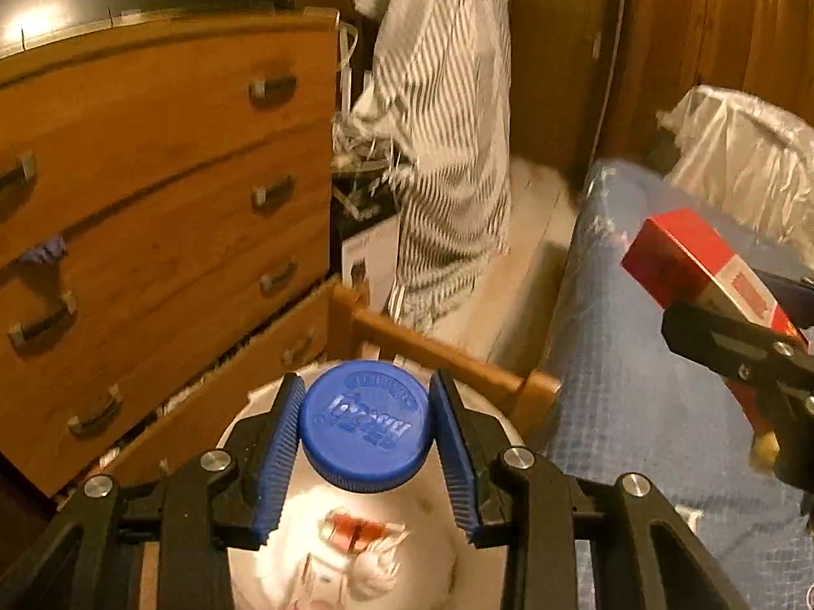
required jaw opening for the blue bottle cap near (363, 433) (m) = 0.035
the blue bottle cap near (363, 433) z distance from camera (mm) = 97
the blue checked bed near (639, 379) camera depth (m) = 0.356
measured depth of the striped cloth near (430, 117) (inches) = 41.6
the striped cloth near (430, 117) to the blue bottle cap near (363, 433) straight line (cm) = 110.8
